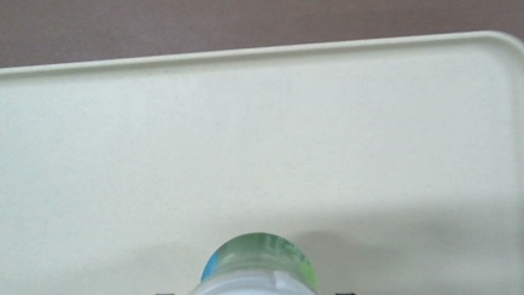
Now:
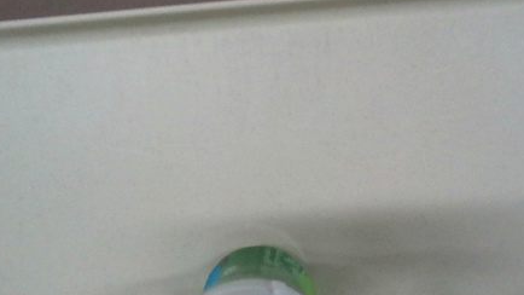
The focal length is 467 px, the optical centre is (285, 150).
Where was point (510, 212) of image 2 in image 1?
[432, 221]
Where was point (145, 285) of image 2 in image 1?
[142, 273]
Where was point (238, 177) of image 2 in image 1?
[216, 189]
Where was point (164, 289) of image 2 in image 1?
[158, 276]
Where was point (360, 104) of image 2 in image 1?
[314, 133]
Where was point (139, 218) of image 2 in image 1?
[138, 220]
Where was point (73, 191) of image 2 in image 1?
[87, 198]
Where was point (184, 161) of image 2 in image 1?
[174, 176]
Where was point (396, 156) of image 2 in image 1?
[342, 175]
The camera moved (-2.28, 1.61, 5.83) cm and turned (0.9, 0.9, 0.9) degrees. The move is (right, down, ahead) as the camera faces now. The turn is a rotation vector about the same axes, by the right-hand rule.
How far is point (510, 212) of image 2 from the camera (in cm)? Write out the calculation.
Same point in image 1: (432, 221)
Lens distortion: small
Corrected for the turn = (432, 221) rotated by (-0.9, -0.9, -0.9) degrees = (425, 226)
Shift in x = 425 − 510 = -85 px
Pixels from centre = 425 − 285 = 140 px
Depth = (focal length × move right − pixels from centre × move ahead) / shift = (467 × (-2.28) − 140 × 5.83) / (-85) = (-1064.76 − 816.2) / (-85) = -1880.96 / (-85) = 22.1 cm
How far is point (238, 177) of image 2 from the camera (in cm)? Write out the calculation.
Same point in image 1: (216, 189)
Lens distortion: small
Corrected for the turn = (216, 189) rotated by (-0.9, -0.9, -0.9) degrees = (209, 198)
Shift in x = 209 − 238 = -29 px
Pixels from centre = 209 − 285 = -76 px
Depth = (focal length × move right − pixels from centre × move ahead) / shift = (467 × (-2.28) − (-76) × 5.83) / (-29) = (-1064.76 − (-443.08)) / (-29) = -621.68 / (-29) = 21.4 cm
